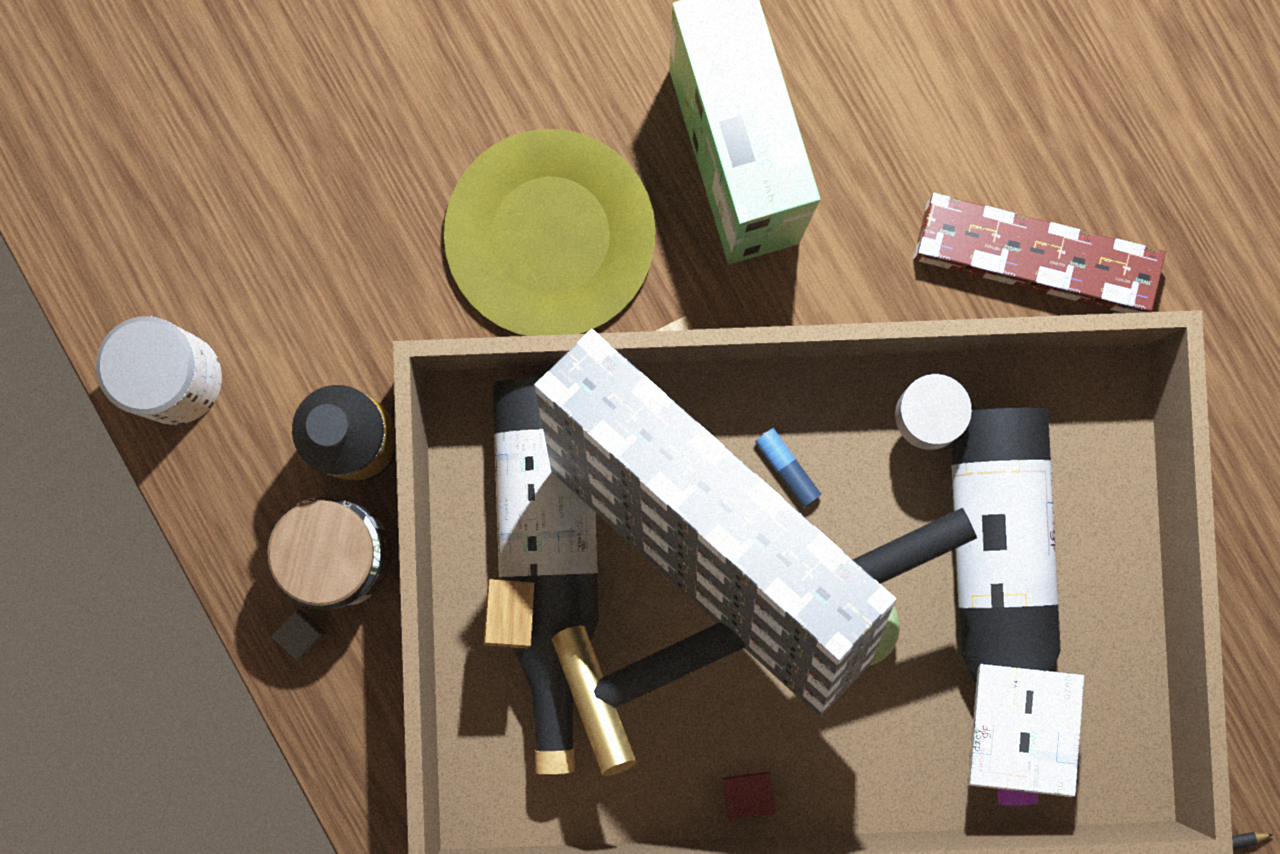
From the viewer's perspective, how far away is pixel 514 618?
5.156 feet

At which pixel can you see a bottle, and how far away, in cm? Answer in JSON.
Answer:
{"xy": [344, 433], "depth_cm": 151.9}

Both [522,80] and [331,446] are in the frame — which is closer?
[331,446]

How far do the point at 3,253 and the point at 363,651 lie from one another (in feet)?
3.343

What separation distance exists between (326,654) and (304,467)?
14.9 centimetres

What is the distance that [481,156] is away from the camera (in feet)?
5.524

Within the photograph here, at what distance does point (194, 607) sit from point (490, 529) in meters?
0.862

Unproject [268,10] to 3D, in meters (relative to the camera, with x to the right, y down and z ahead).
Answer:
(-0.300, -0.336, 1.707)

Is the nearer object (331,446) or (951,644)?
(331,446)

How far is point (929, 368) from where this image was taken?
5.521ft

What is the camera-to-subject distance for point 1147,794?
165.9 cm

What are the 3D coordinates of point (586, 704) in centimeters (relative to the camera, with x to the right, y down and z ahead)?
(-3.9, 20.4, 155.6)

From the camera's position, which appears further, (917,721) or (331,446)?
(917,721)

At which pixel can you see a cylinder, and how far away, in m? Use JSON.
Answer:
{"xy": [933, 412], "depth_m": 1.586}

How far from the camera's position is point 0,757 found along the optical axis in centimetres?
241.9

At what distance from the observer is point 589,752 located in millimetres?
1662

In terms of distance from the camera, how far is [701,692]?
1.665 metres

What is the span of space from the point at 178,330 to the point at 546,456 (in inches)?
11.45

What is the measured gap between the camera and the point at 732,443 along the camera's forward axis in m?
1.679
